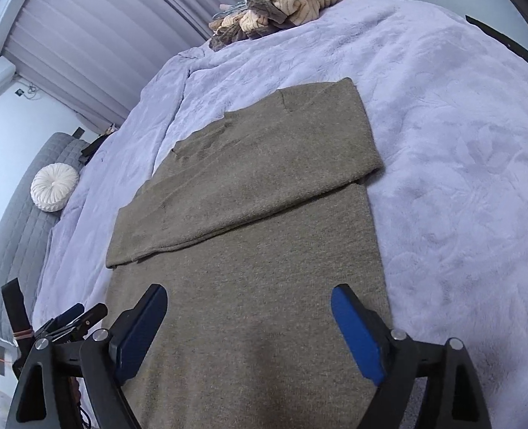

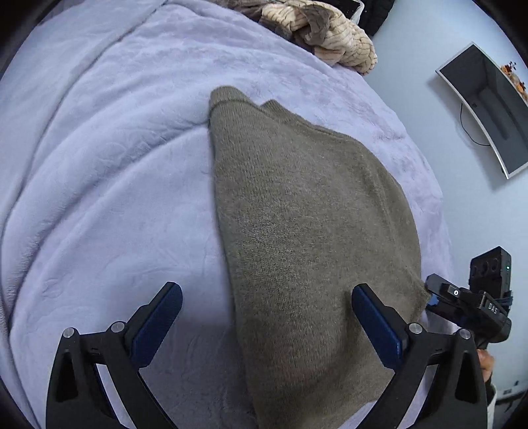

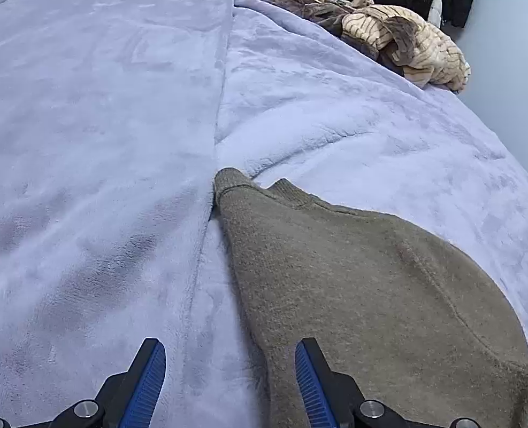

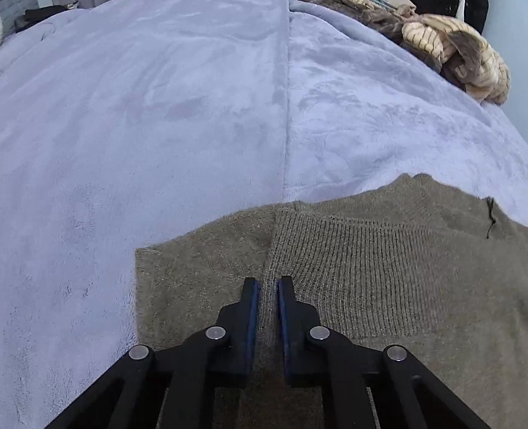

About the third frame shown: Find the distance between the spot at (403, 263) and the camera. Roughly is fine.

Approximately 23 cm.

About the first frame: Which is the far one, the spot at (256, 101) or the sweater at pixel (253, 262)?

The spot at (256, 101).

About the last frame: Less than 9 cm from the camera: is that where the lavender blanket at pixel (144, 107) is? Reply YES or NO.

NO.

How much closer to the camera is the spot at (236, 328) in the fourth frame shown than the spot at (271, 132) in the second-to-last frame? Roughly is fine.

28 cm.

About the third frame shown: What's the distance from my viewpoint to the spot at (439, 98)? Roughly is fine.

Approximately 71 cm.

